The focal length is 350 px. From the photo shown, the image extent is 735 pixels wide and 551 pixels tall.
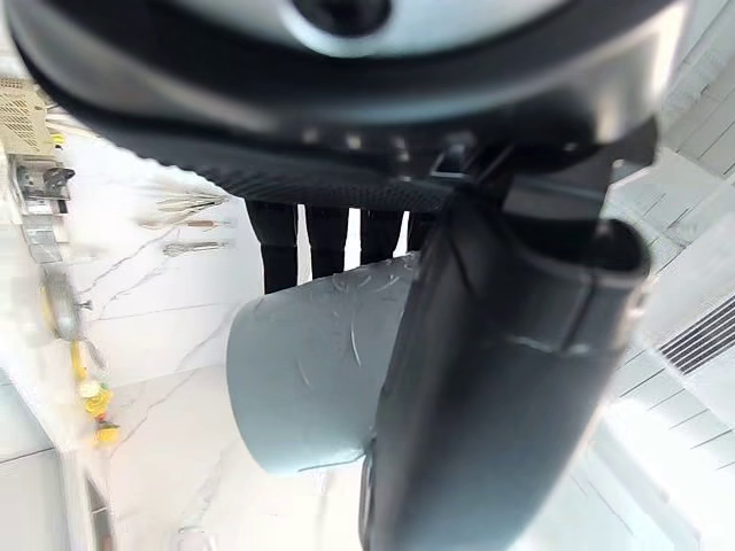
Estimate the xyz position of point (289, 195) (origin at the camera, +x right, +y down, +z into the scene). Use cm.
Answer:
(-2.4, -2.4, 9.0)

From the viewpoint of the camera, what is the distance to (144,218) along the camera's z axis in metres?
0.66

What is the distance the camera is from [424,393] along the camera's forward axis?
6.0 cm

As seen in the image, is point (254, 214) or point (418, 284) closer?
point (418, 284)

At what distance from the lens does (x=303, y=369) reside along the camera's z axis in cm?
8.7

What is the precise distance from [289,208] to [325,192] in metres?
0.04

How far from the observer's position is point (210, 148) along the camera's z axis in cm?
6.3

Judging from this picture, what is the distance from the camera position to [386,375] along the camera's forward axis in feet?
0.25

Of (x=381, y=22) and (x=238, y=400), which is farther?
(x=238, y=400)

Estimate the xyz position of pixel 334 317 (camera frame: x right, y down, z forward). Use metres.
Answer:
(-0.013, 0.008, 0.092)

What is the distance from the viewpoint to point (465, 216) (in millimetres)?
53

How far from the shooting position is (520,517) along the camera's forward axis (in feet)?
0.21

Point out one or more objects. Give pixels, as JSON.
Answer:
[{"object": "grey cup", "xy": [311, 380]}]

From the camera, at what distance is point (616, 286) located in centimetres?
4.9

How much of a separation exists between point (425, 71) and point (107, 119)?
5.0cm

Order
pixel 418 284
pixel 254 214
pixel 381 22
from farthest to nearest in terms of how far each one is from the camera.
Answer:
pixel 254 214 → pixel 418 284 → pixel 381 22

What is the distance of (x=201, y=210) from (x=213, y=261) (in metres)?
0.13

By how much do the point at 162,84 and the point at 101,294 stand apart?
2.790 feet
